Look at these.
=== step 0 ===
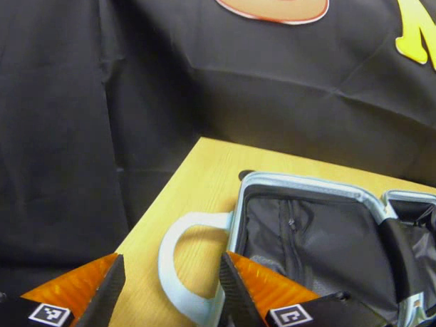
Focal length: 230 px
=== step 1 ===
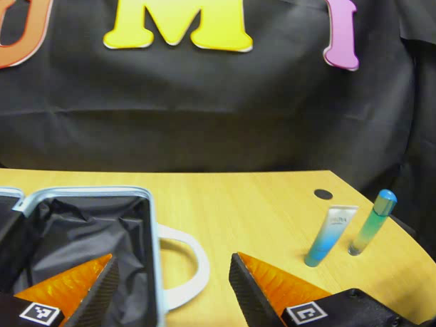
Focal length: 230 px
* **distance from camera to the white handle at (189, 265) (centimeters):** 29.9
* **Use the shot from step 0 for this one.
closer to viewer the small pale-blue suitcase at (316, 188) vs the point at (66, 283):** point at (66, 283)
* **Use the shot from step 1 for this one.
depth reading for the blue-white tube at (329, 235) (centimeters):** 28.6
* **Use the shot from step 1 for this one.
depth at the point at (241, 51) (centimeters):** 48.8
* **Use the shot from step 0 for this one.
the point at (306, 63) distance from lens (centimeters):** 42.6
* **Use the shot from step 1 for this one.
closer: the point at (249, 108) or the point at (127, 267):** point at (127, 267)
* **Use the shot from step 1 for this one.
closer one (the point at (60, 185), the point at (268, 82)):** point at (60, 185)
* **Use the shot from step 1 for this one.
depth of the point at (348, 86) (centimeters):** 58.1
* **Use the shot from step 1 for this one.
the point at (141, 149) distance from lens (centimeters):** 54.1
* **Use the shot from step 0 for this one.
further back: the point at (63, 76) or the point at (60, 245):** point at (60, 245)
